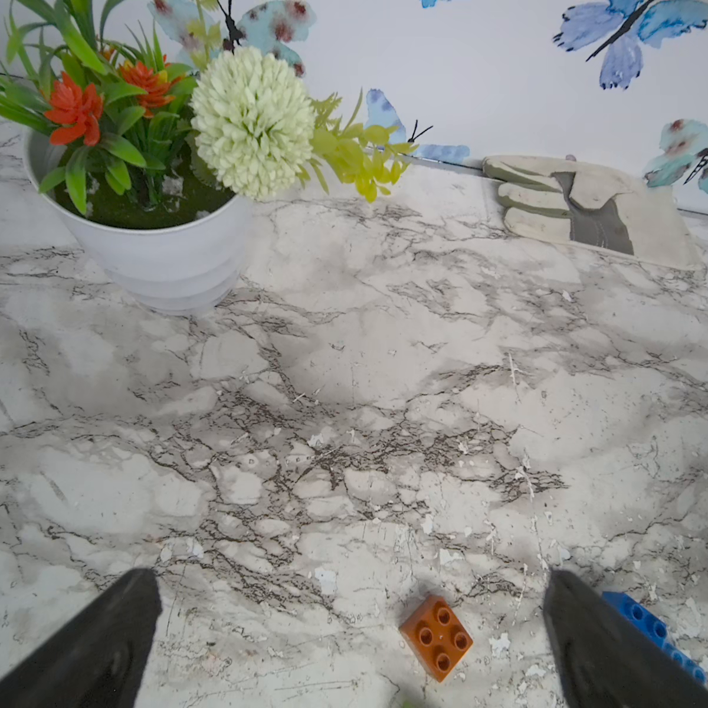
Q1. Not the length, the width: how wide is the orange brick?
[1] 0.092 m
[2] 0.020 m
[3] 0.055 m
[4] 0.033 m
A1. 4

